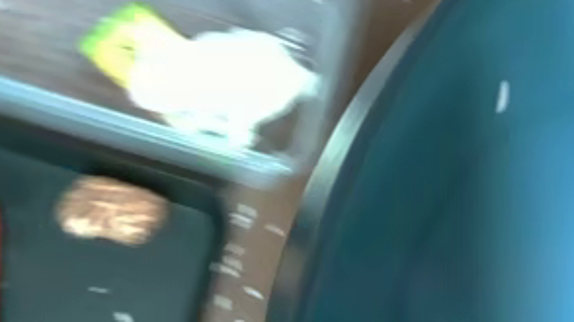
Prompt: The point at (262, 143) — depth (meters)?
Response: 0.430

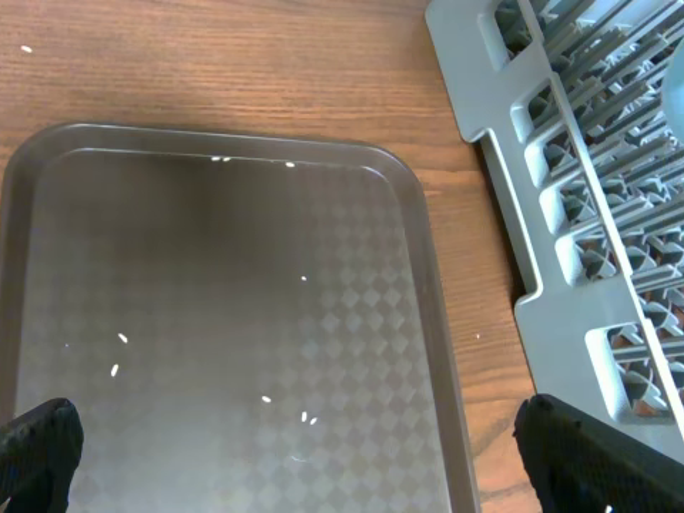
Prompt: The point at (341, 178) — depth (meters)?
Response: 0.377

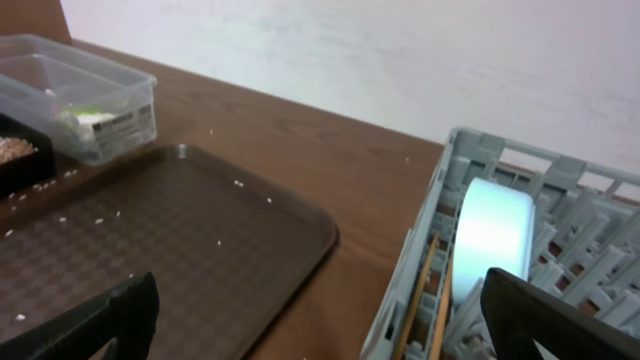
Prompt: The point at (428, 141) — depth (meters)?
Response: 0.619

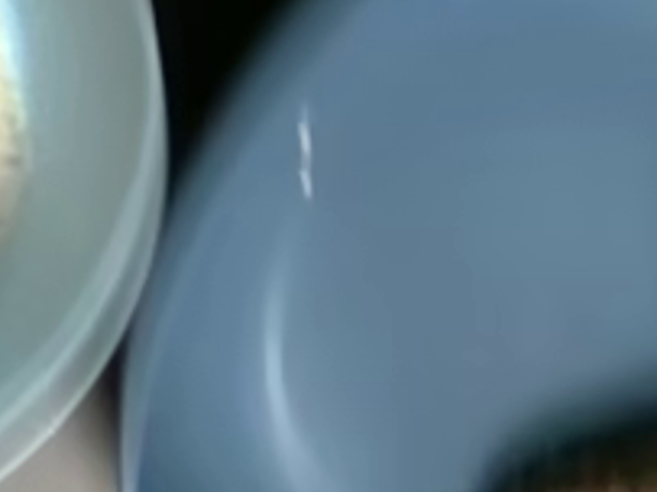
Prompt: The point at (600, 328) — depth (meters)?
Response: 0.247

